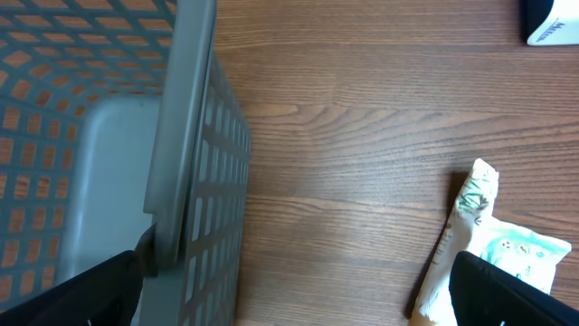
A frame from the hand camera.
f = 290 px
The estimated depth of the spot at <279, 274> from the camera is 37.2 cm.
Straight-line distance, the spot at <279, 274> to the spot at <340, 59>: 29.3 cm.
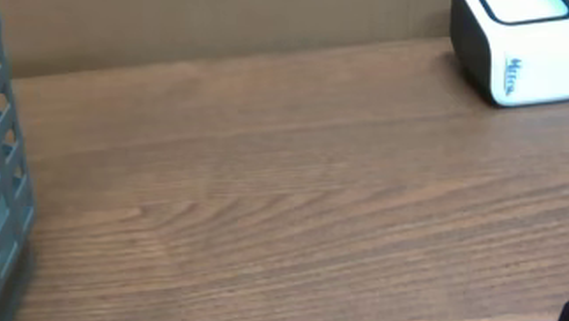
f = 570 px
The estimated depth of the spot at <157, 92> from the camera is 54.6 cm.
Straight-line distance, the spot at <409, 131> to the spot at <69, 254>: 27.0 cm.
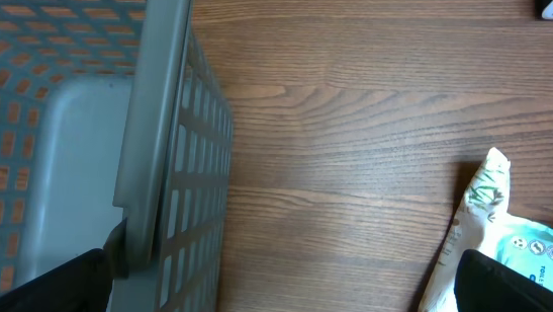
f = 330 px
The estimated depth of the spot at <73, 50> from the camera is 32.1 cm.
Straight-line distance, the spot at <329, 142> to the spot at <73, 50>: 28.3 cm.
